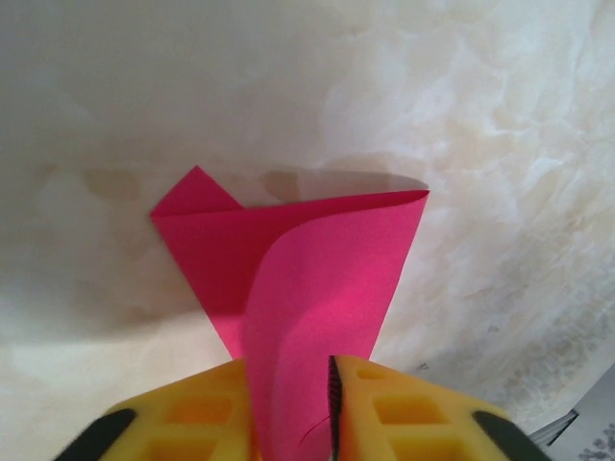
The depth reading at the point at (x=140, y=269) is 8.4 centimetres.
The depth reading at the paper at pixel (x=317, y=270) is 10.3 centimetres.
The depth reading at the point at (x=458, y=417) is 6.2 centimetres.
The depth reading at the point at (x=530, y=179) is 14.6 centimetres.
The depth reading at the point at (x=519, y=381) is 30.6 centimetres.
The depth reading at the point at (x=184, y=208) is 8.1 centimetres.
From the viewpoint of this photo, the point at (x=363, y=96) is 8.9 centimetres away.
